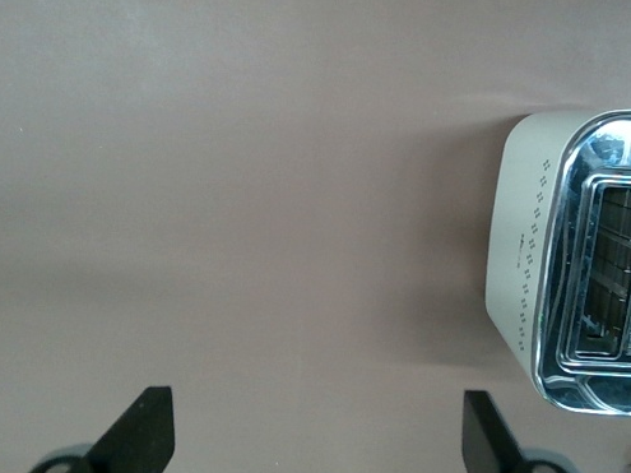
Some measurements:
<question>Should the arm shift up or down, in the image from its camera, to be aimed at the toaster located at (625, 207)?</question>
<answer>up</answer>
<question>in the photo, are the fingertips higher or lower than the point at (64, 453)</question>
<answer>higher</answer>
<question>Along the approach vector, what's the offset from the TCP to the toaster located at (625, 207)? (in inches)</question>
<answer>8.8</answer>
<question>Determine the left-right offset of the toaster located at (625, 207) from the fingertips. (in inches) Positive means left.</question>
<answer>-8.8</answer>
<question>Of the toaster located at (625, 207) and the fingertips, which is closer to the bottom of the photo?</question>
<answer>the fingertips</answer>
